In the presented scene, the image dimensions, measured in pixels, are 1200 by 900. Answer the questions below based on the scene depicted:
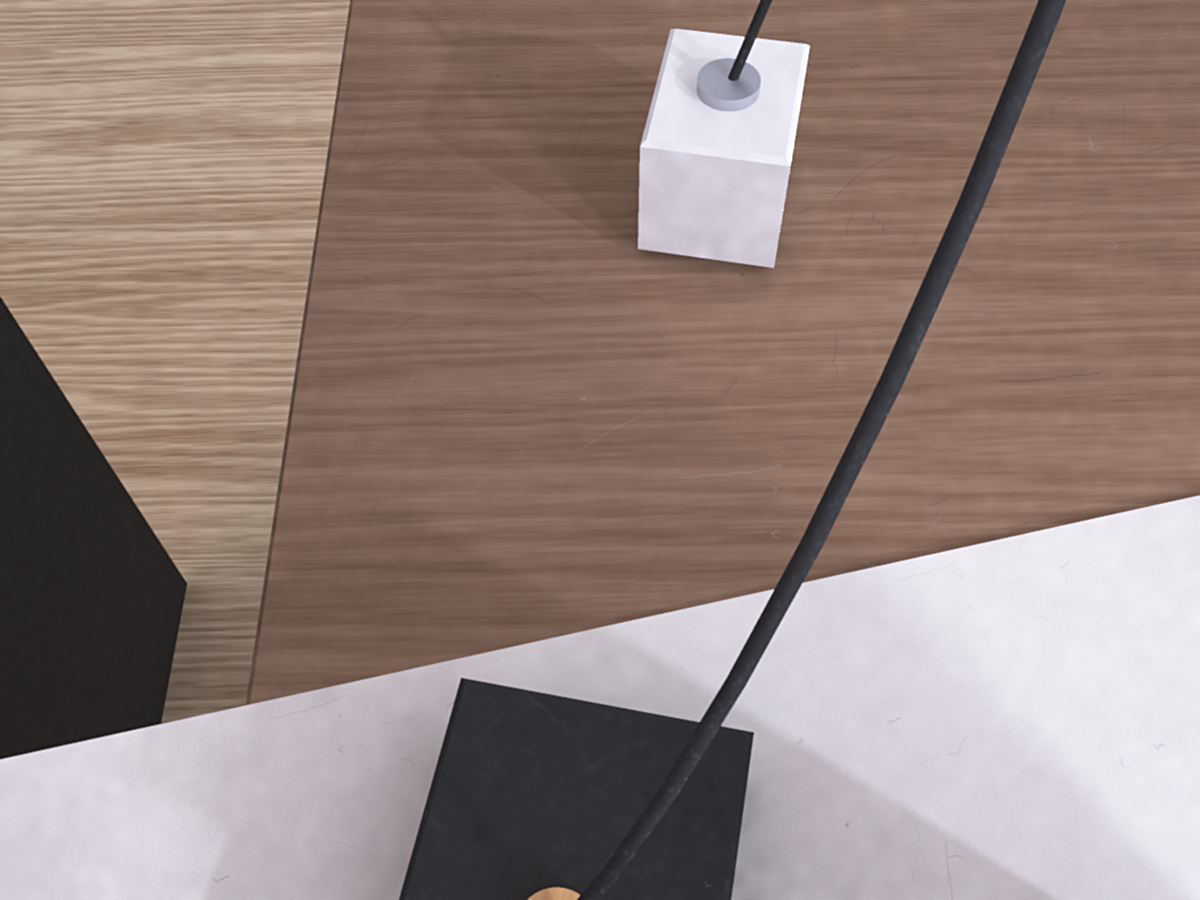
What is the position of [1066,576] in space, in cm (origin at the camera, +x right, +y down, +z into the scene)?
(15.2, 4.1, 39.4)

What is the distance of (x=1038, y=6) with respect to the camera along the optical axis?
0.183m

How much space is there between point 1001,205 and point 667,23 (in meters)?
0.175

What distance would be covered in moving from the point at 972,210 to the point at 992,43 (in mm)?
400

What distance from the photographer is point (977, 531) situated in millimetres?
406

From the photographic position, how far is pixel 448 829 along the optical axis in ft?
1.037

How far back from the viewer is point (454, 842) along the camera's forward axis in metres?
0.314

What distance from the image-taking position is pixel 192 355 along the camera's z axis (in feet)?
4.830

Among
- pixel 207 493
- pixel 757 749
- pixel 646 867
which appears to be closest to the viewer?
pixel 646 867

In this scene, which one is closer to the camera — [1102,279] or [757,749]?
[757,749]

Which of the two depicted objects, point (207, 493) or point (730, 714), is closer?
point (730, 714)

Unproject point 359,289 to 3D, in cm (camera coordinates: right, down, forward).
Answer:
(-9.3, -6.2, 46.8)

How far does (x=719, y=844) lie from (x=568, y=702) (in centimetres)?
5.5

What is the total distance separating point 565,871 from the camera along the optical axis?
1.017ft

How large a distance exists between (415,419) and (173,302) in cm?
119.4

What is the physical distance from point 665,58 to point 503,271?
0.330 feet

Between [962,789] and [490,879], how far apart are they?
0.143 metres

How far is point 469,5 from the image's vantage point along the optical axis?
1.846 ft

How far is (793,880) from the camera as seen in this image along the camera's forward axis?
0.343 m

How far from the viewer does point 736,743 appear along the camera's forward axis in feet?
1.076

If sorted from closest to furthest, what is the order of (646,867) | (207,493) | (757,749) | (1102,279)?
(646,867), (757,749), (1102,279), (207,493)

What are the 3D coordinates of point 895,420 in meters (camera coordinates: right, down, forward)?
(0.105, -0.010, 0.432)

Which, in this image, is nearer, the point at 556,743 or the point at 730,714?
the point at 556,743
